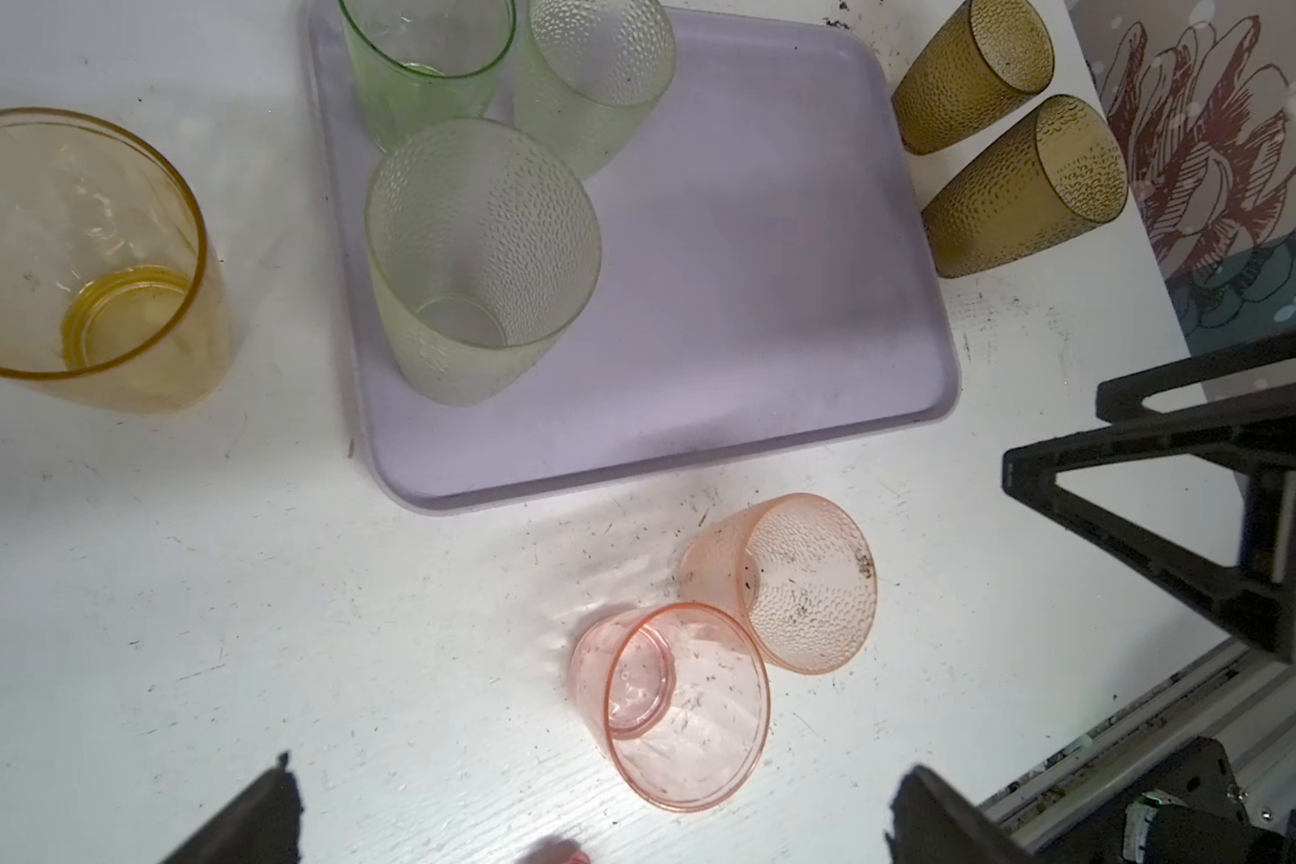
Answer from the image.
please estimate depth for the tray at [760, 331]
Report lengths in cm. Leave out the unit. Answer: 37.2
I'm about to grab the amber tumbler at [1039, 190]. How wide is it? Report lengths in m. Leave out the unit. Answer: 0.067
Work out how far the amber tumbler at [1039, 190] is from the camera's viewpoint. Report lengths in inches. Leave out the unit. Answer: 13.4
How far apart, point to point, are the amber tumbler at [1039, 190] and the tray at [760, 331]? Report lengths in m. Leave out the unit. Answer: 0.168
